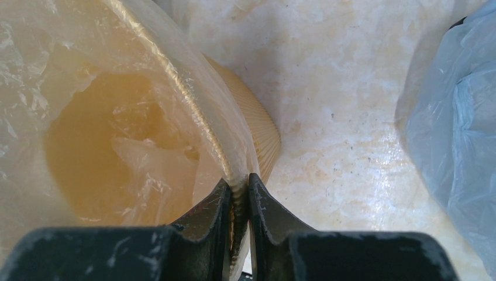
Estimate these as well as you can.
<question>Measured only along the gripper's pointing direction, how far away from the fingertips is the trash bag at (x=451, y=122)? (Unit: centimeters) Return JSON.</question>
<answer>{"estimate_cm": 13.2}</answer>
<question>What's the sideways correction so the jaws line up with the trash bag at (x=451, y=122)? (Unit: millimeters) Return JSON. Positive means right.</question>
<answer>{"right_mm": 251}</answer>
